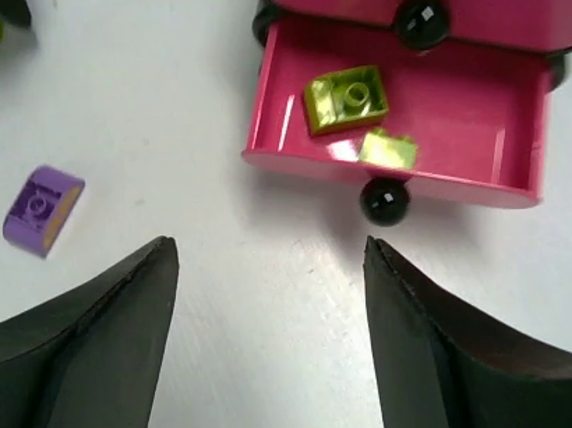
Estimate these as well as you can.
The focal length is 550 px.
**narrower than 4.8 cm, the dark round knob at (384,197)? Write 1 for yes and 0 for no.**
1

**Do you know how wide the purple lego at (49,195) is? Tell me briefly.**
Best guess: 3.7 cm.

**How big is the purple lego at (49,195) along its longest side? Tell me briefly.**
Around 6.1 cm, longest side.

